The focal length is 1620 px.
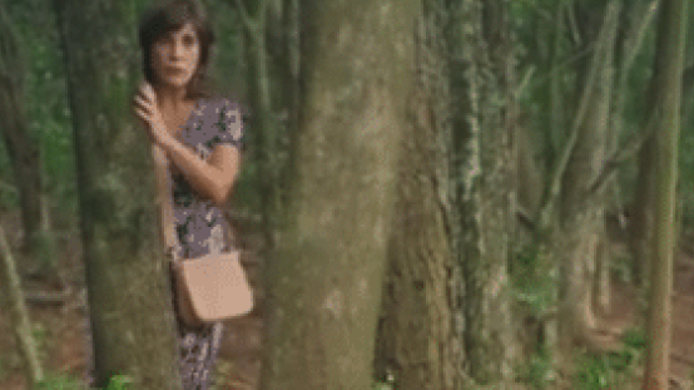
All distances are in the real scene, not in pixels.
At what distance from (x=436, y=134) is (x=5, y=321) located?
7.08 m

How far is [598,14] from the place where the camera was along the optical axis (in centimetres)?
1168

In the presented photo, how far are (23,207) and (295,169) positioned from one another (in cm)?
947

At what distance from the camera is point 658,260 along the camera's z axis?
15.3ft

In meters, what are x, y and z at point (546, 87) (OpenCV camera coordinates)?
(1.70, -0.92, 13.81)

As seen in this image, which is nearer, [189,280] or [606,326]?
[189,280]

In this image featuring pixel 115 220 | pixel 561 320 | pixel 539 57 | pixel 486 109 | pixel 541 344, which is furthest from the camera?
pixel 539 57

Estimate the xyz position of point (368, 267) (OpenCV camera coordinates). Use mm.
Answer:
(55, 183, 4077)

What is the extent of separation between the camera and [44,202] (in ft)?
42.6

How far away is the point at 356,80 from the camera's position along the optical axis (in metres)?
3.96

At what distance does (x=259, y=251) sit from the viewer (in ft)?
48.8

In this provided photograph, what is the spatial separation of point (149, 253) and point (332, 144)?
157 centimetres

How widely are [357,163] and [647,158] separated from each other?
1035cm

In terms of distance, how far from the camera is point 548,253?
30.1 feet

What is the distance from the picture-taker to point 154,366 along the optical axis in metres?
5.43

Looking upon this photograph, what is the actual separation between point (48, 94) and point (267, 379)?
540 inches

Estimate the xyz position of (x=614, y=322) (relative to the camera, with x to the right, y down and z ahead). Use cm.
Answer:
(231, 110, 1402)

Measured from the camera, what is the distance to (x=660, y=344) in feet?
15.5

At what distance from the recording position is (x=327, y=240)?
4.00 meters

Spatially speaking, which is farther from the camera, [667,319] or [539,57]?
[539,57]

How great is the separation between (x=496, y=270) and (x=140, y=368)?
165cm

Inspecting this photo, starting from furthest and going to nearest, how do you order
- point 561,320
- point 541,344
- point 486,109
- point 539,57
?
point 539,57, point 561,320, point 541,344, point 486,109

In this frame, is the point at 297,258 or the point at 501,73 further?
the point at 501,73
